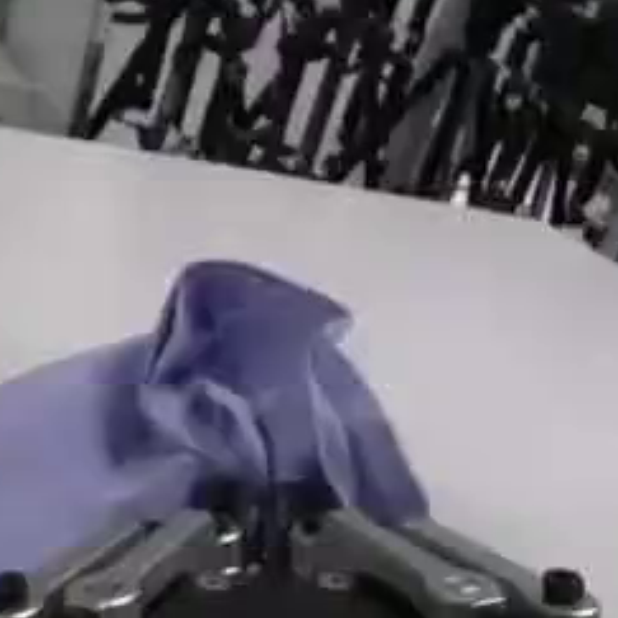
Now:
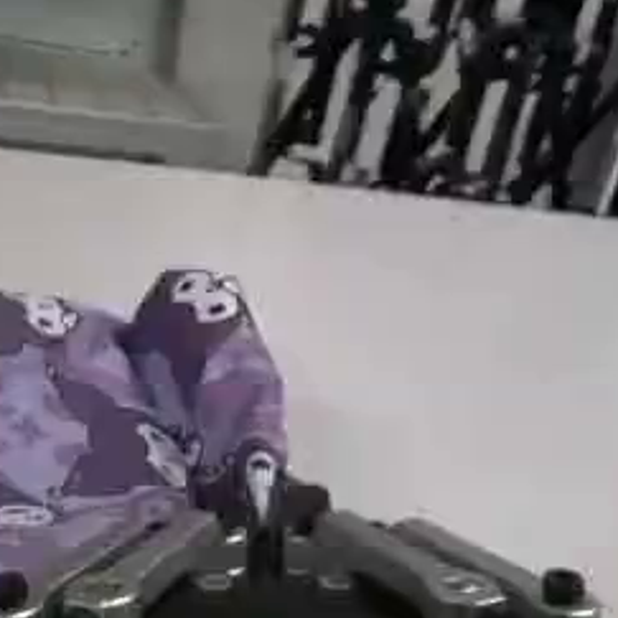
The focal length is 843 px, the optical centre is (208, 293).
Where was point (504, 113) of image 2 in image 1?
[322, 92]
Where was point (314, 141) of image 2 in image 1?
[144, 107]
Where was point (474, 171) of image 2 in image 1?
[292, 145]
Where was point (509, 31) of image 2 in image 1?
[328, 16]
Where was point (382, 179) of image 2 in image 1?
[201, 147]
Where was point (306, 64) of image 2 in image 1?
[134, 31]
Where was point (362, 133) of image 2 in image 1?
[188, 102]
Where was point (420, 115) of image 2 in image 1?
[245, 90]
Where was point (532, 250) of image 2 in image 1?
[300, 214]
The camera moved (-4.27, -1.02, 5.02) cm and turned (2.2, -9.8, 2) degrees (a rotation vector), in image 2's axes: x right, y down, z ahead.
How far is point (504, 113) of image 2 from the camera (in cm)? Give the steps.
Same point in image 1: (322, 92)
Lens distortion: small
Corrected for the turn = (322, 92) rotated by (-2.2, 9.8, -2) degrees = (465, 112)
Shift in x = 465 - 504 = -39 px
Pixels from centre = 465 - 208 = 257 px
Depth = (focal length · move right - pixels from centre · move ahead) / shift = (843 · (-4.27) - 257 · 5.02) / (-39) = (-3599.61 - 1290.14) / (-39) = -4889.75 / (-39) = 125.4 cm
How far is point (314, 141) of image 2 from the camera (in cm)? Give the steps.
Same point in image 1: (144, 107)
Lens distortion: small
Corrected for the turn = (144, 107) rotated by (-2.2, 9.8, -2) degrees = (283, 140)
Shift in x = 283 - 314 = -31 px
Pixels from centre = 283 - 208 = 75 px
Depth = (focal length · move right - pixels from centre · move ahead) / shift = (843 · (-4.27) - 75 · 5.02) / (-31) = (-3599.61 - 376.5) / (-31) = -3976.11 / (-31) = 128.3 cm
